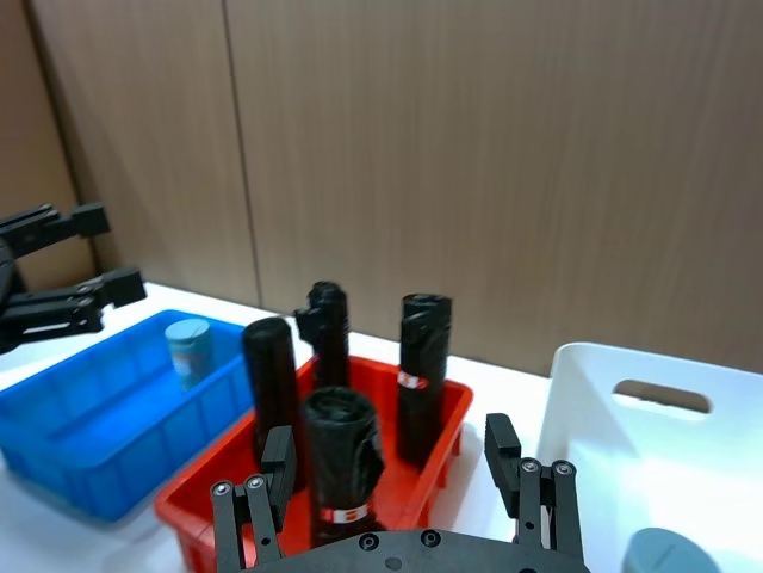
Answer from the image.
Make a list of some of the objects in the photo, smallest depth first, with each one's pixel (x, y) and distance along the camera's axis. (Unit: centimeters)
black cylindrical bottle: [343, 445], 27.1 cm
black cylindrical bottle: [267, 343], 36.4 cm
black cylindrical bottle: [426, 322], 40.5 cm
red plastic bin: [403, 497], 41.9 cm
white plastic bin: [652, 441], 44.1 cm
black cylindrical bottle: [323, 325], 44.7 cm
blue plastic bin: [99, 429], 50.6 cm
light blue canister: [190, 342], 52.4 cm

